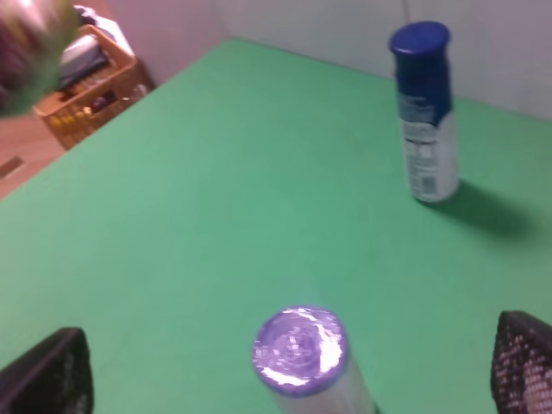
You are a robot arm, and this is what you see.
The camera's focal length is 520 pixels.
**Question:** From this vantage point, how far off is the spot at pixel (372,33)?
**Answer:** Approx. 0.667 meters.

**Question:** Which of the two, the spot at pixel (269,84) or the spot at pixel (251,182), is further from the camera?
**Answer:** The spot at pixel (269,84).

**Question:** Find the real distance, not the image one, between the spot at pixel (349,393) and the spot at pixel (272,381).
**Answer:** Approx. 0.052 meters.

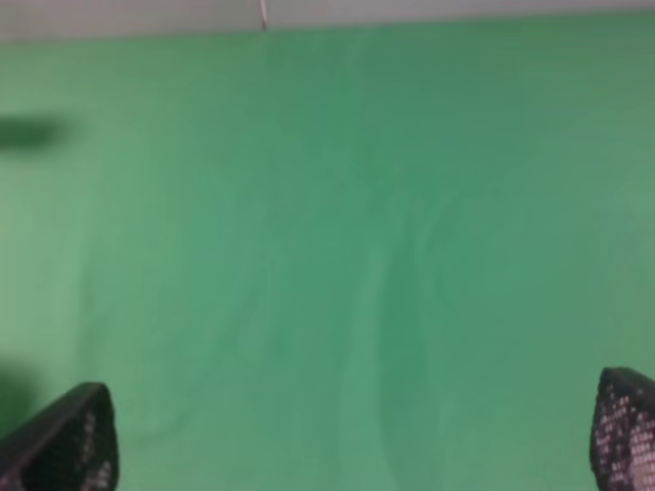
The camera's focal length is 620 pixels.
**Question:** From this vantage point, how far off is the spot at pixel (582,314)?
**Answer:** Approx. 0.404 meters.

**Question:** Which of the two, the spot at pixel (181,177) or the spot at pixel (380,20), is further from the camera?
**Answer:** The spot at pixel (380,20).

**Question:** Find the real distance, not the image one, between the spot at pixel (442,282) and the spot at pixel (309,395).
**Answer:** Approx. 0.120 meters.

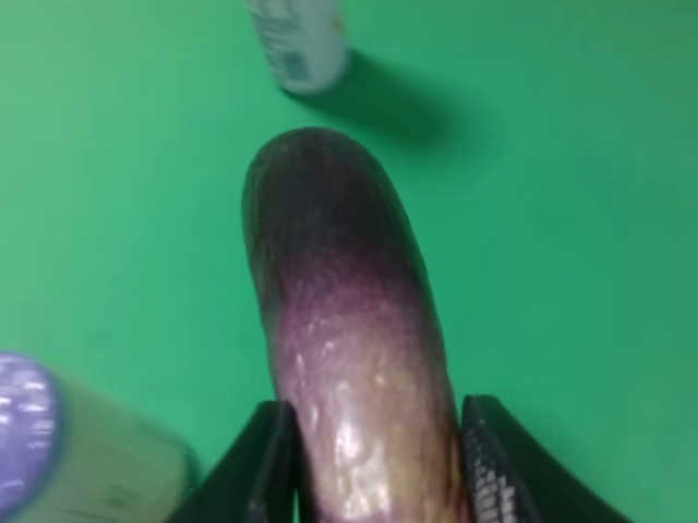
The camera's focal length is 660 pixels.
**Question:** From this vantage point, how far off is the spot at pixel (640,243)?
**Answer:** Approx. 0.327 meters.

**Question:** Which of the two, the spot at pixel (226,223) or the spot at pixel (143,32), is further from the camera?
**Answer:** The spot at pixel (143,32).

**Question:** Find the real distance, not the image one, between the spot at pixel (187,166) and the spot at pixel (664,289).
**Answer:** Approx. 0.261 meters.

